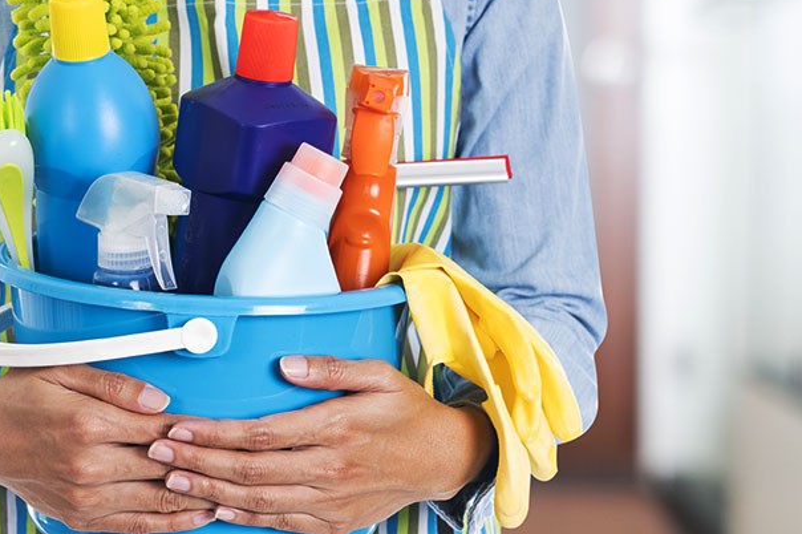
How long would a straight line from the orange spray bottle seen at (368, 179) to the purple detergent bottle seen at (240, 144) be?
8.1 cm
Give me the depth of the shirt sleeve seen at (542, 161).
135.2 cm
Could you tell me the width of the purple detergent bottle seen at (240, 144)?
8.5 cm
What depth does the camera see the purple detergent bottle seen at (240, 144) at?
107.3 cm
